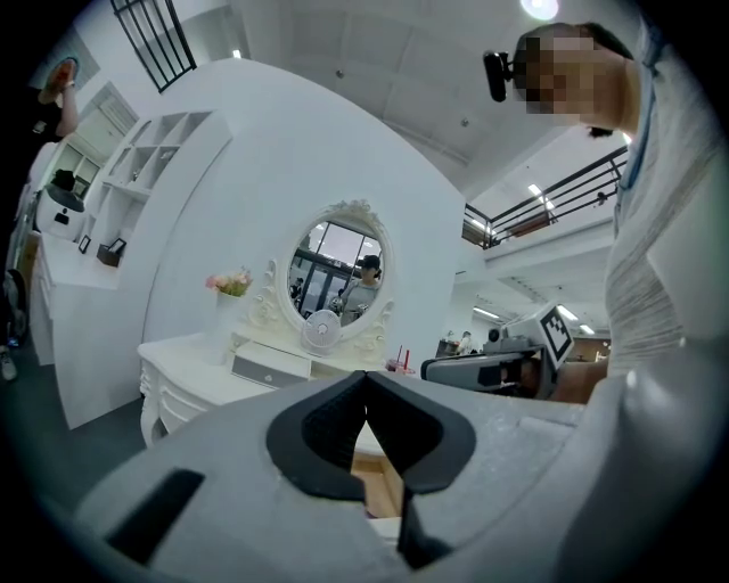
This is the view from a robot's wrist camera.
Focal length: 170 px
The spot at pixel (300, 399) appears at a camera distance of 0.07 meters.
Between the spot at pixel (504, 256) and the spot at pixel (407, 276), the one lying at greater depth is the spot at pixel (504, 256).
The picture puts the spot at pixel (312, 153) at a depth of 0.85 meters.
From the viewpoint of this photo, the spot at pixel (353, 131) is 0.92 meters away.
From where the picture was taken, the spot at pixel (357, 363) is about 0.73 meters away.
